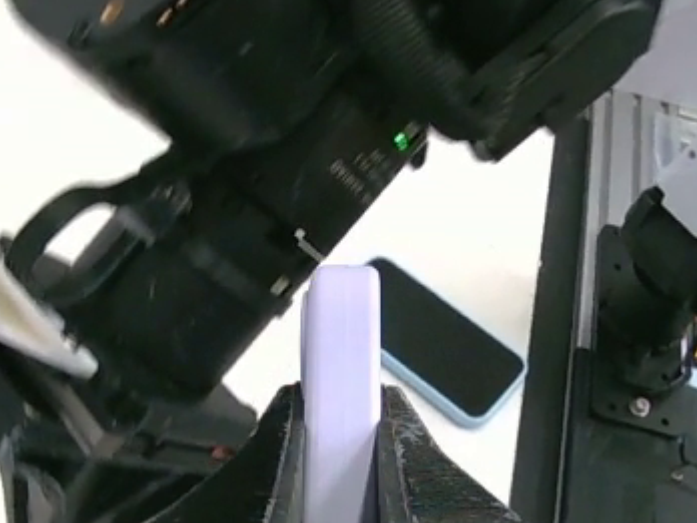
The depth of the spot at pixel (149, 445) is 22.0 centimetres.
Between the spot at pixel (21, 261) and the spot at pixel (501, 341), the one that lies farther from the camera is the spot at pixel (501, 341).
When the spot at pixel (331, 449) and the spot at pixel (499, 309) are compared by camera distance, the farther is the spot at pixel (499, 309).
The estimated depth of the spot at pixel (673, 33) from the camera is 77.6 centimetres.
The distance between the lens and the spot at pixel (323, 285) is 13.4 centimetres.
